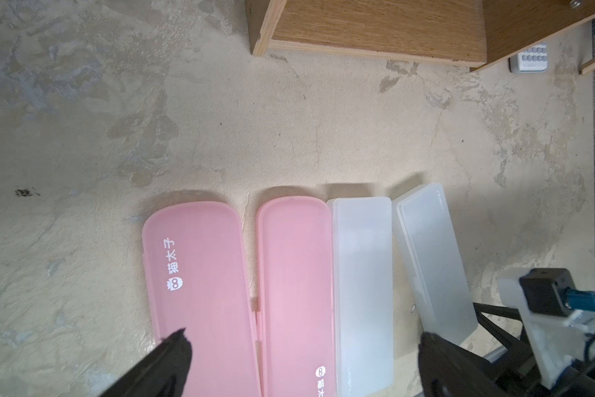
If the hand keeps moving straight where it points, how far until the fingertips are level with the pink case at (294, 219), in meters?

The fingertips would draw even with the pink case at (294, 219) after a forward move of 0.136 m.

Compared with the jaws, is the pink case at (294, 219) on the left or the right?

Aligning the TCP with the pink case at (294, 219) requires a shift to the left.

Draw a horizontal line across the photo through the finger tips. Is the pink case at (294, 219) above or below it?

The pink case at (294, 219) appears above the finger tips in the photo.

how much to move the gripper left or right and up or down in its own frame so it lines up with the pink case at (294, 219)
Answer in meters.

Aligning the claw with the pink case at (294, 219) in the end effector's frame takes 0.013 m left and 0.023 m down.

